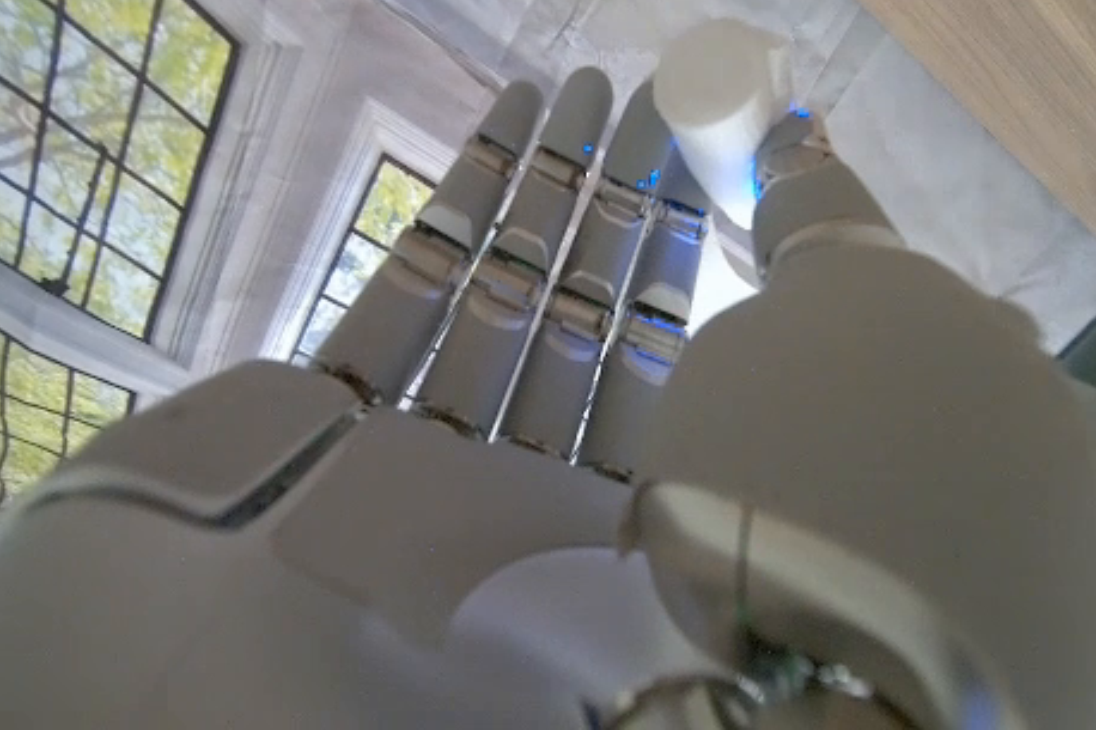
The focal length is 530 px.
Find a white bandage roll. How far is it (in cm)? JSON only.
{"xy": [723, 70], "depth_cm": 10.5}
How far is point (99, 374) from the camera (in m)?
0.512
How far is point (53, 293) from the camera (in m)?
0.466
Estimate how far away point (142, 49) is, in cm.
38.3
